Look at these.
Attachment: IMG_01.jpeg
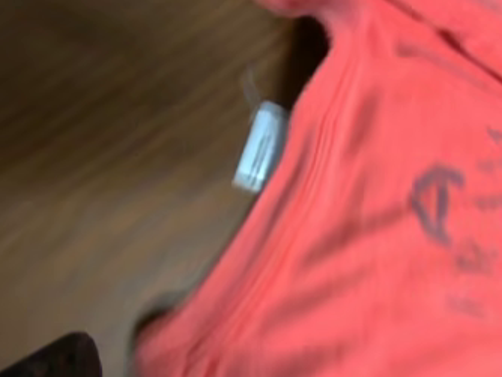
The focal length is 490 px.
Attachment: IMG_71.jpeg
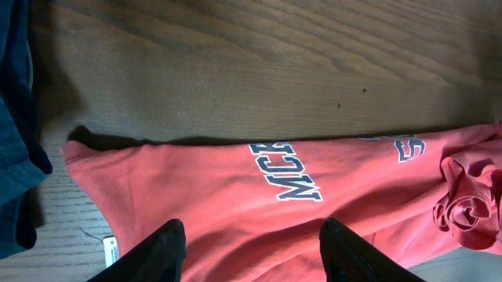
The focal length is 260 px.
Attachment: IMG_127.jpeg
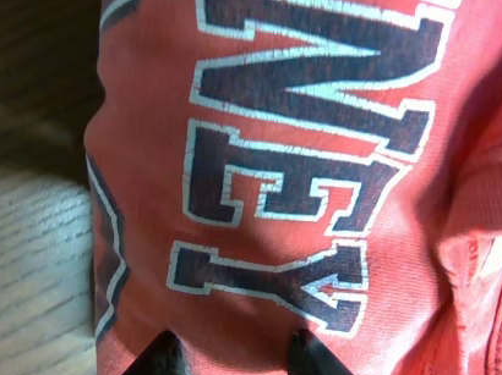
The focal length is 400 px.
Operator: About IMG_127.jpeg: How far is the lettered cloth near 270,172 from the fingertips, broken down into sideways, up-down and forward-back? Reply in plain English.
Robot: Should be 0.7 centimetres to the right, 4.6 centimetres up and 0.1 centimetres back.
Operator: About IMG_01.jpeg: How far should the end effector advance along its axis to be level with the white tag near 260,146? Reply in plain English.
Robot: Estimated 11.8 centimetres.
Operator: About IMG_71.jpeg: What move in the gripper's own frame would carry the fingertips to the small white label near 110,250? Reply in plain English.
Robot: Move the gripper 11.8 centimetres to the left, 10.1 centimetres down and 7.7 centimetres forward.
